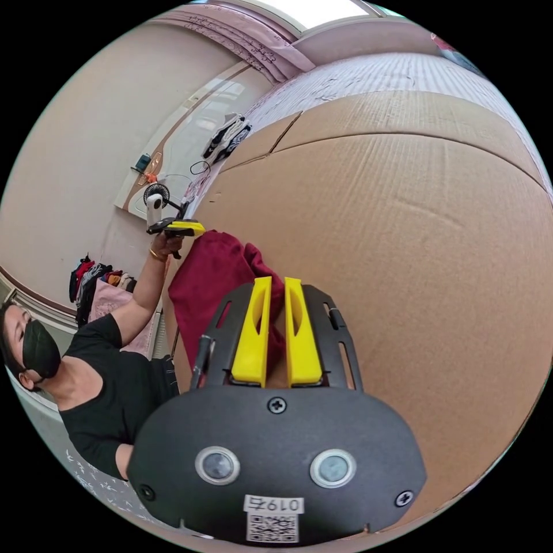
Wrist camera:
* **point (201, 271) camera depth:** 562mm
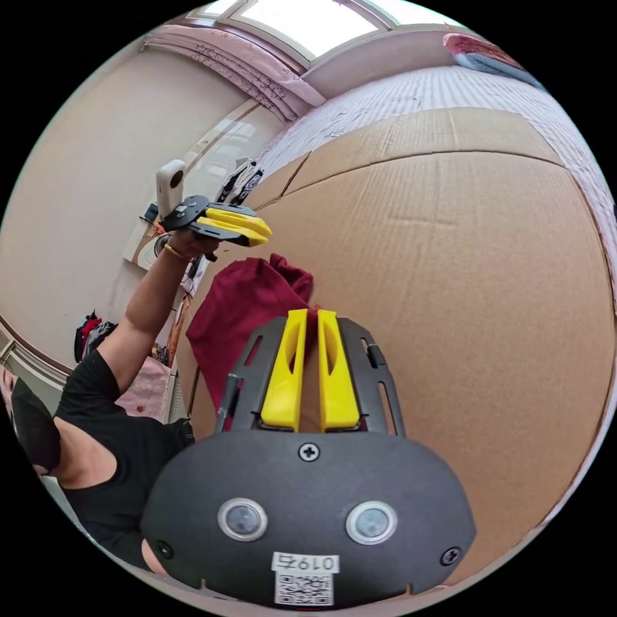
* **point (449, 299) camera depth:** 219mm
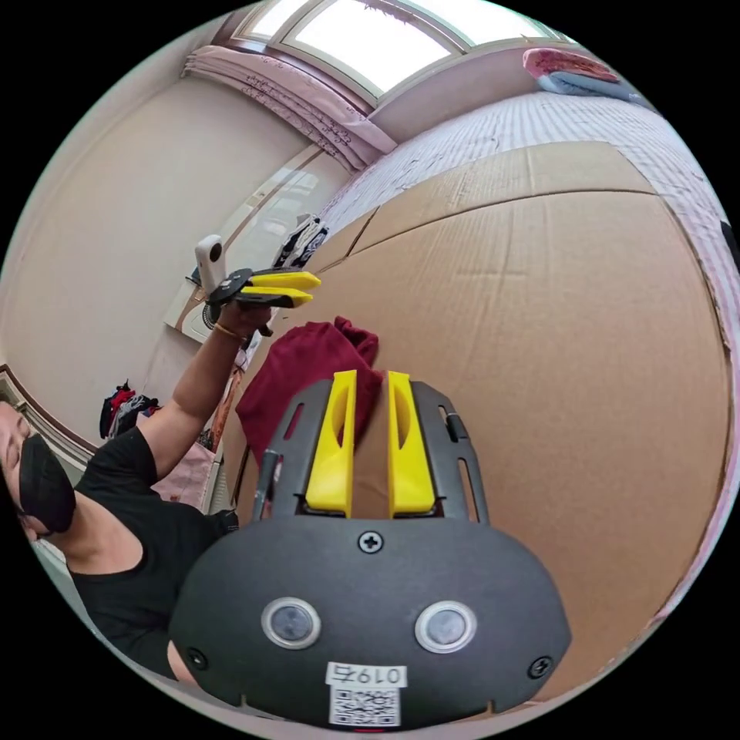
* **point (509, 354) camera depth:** 272mm
